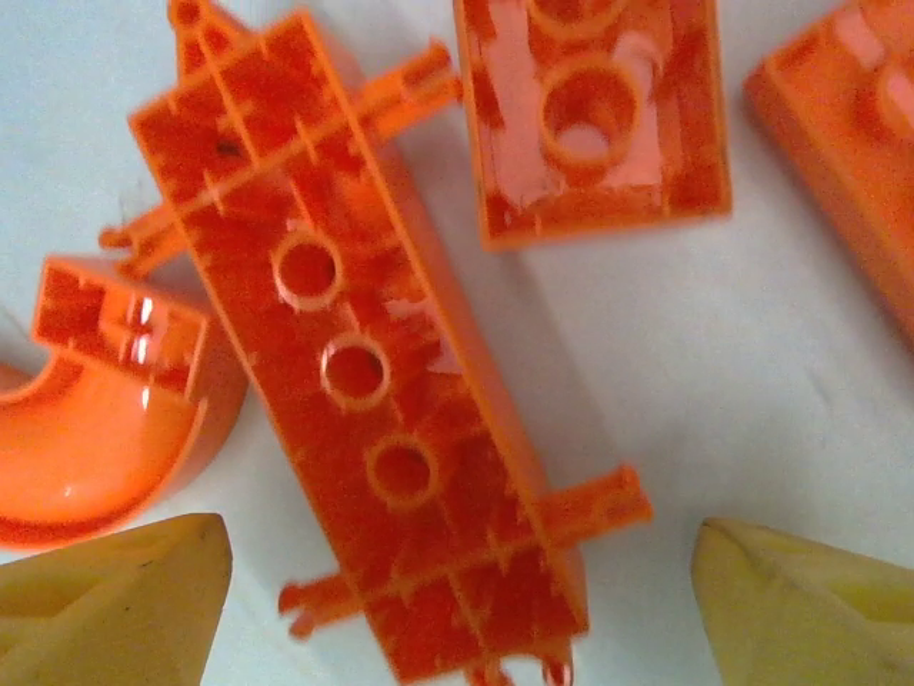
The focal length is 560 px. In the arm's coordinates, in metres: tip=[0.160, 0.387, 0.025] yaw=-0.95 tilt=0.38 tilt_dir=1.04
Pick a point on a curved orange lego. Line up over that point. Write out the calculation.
Curved orange lego: pixel (132, 406)
Spot straight below the gripper: (462, 543)
Offset right in the picture ~ -0.060 m
Offset up in the picture ~ 0.022 m
Picture right, in the arm's axes = (cos(yaw), sin(yaw)) = (cos(-0.95), sin(-0.95)) = (0.582, -0.813)
Picture up, in the arm's axes = (-sin(yaw), cos(yaw)) = (0.813, 0.582)
Move = offset right * picture right + offset up * picture up = -0.060 * (0.582, -0.813) + 0.022 * (0.813, 0.582) = (-0.017, 0.062) m
Target = tip + move = (0.160, 0.387) + (-0.017, 0.062) = (0.143, 0.449) m
Distance to move = sqrt((-0.017)**2 + 0.062**2) = 0.064 m
Lined up before the move (within 0.02 m)? 0.064 >= 0.02, so no
